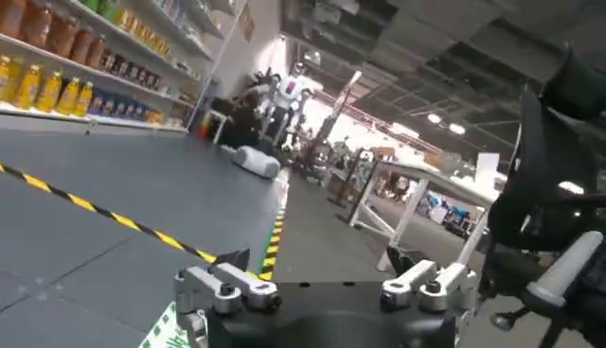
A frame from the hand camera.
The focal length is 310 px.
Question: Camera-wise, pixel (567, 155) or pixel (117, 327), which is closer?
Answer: Pixel (117, 327) is in front.

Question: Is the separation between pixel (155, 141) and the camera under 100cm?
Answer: No

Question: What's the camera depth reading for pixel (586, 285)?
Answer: It's about 71.7cm away.

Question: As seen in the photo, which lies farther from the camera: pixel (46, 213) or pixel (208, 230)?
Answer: I'd go with pixel (208, 230).

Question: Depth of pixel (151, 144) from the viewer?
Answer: Its depth is about 316.2cm.

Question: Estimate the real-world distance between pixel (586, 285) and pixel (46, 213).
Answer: Estimated: 162.0cm.

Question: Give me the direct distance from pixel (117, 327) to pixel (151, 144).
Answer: Close to 275.9cm.

